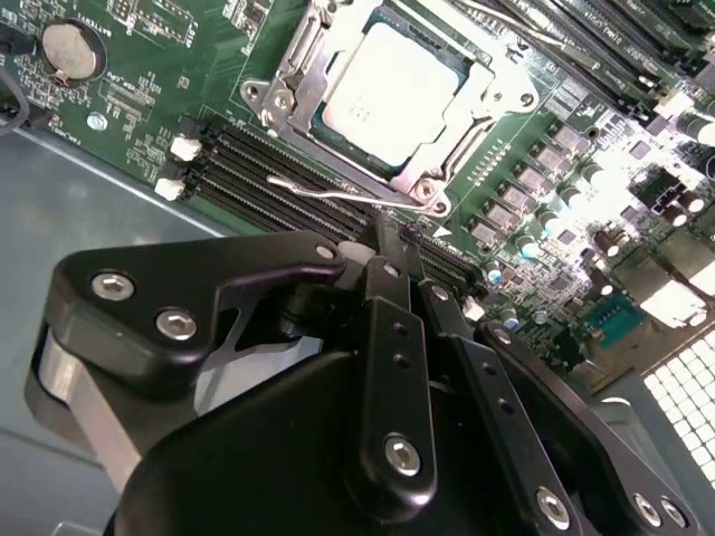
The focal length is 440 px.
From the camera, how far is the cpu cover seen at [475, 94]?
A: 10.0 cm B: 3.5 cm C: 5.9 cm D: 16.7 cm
D: 16.7 cm
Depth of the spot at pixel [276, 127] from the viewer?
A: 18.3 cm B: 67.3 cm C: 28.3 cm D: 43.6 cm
A: 18.3 cm
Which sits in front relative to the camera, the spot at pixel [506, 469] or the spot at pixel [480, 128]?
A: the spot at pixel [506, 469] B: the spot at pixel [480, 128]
A: the spot at pixel [506, 469]
